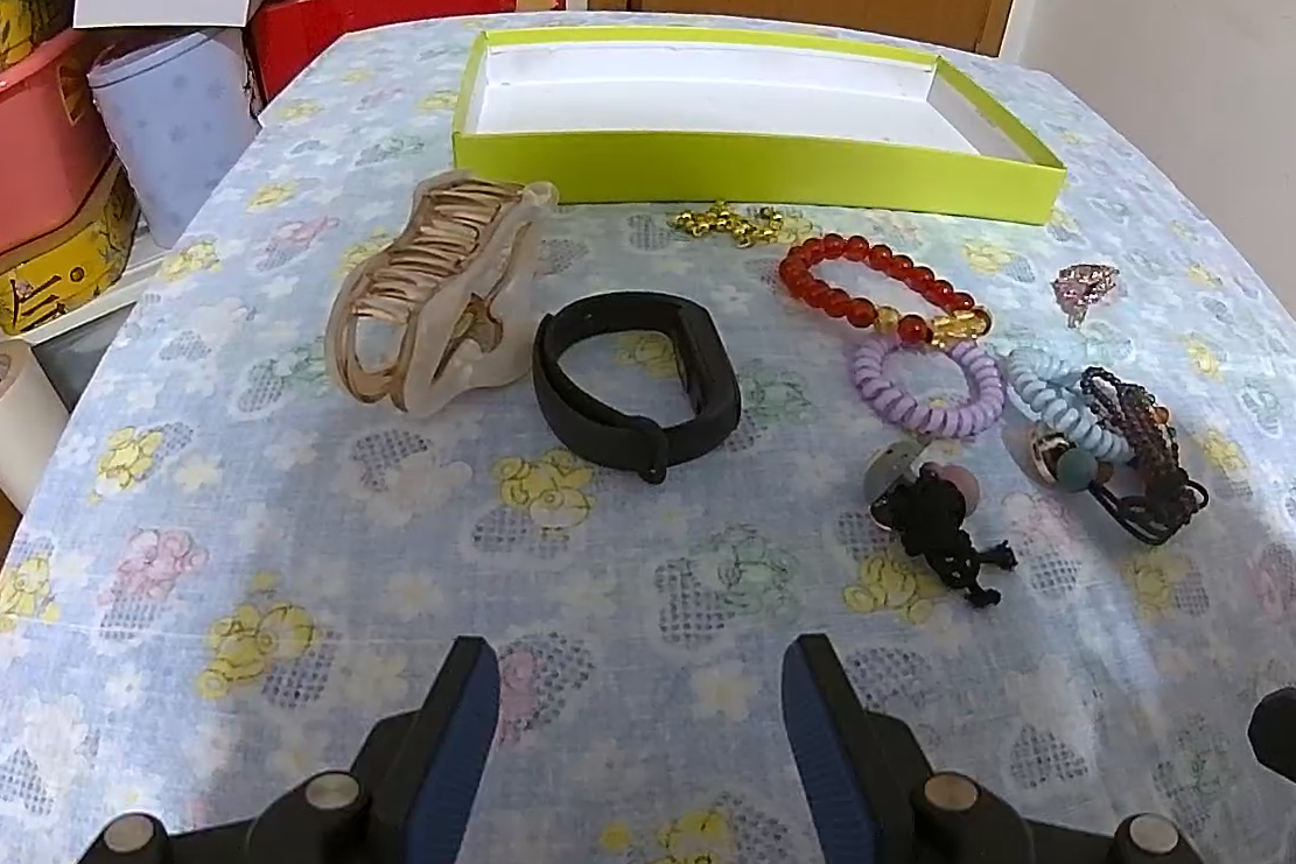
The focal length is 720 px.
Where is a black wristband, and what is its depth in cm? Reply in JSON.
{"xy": [611, 436], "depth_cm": 18.1}
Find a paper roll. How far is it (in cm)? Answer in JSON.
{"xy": [21, 441], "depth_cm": 58.6}
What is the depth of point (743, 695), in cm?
15.2
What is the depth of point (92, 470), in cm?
18.0
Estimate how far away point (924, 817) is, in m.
0.07
